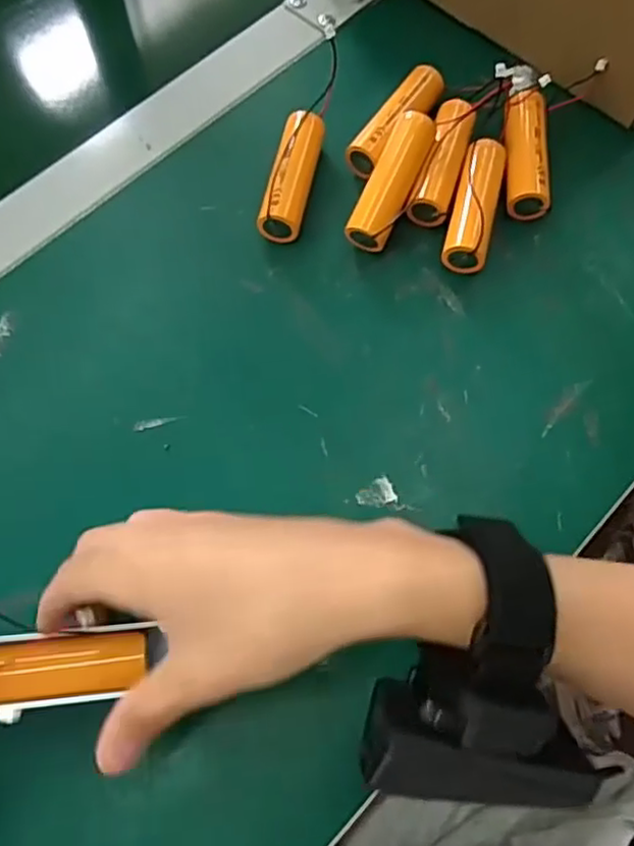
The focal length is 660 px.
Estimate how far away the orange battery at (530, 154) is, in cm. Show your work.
Opposite edges: (524, 90), (530, 221)
True span ≈ 7.2 cm
Span in the image = √((530 - 524)² + (221 - 90)²) = 131 px
Distance from the camera = focal length × true span / span in the image = 660 × 7.2 / 131 = 36.3 cm
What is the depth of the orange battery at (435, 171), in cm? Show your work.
Opposite edges: (463, 99), (421, 226)
True span ≈ 7.2 cm
Span in the image = √((463 - 421)² + (226 - 99)²) = 134 px
Distance from the camera = focal length × true span / span in the image = 660 × 7.2 / 134 = 35.5 cm
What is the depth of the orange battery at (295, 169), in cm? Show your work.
Opposite edges: (309, 112), (273, 243)
True span ≈ 7.2 cm
Span in the image = √((309 - 273)² + (243 - 112)²) = 136 px
Distance from the camera = focal length × true span / span in the image = 660 × 7.2 / 136 = 34.9 cm
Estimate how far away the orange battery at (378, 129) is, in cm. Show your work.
Opposite edges: (438, 70), (352, 171)
True span ≈ 7.4 cm
Span in the image = √((438 - 352)² + (171 - 70)²) = 133 px
Distance from the camera = focal length × true span / span in the image = 660 × 7.4 / 133 = 36.7 cm
